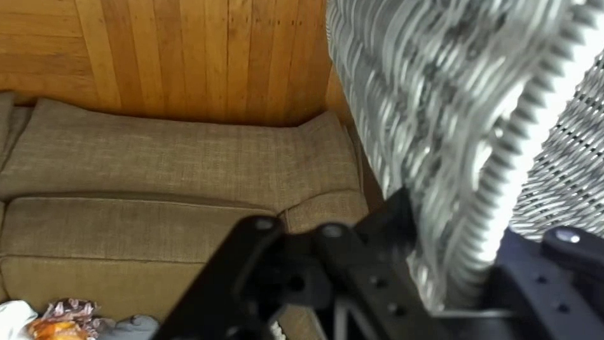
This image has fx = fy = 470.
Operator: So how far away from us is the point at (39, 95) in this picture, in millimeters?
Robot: Somewhere near 1194 millimeters.
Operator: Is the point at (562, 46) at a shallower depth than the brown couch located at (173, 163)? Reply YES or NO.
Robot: YES
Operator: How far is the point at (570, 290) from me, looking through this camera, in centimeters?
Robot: About 9.2 centimeters from the camera.
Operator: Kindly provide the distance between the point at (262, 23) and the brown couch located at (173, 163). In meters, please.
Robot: Best guess: 0.379 meters.
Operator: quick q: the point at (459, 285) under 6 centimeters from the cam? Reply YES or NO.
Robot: NO
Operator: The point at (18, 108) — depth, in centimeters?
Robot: 118.2 centimeters from the camera.
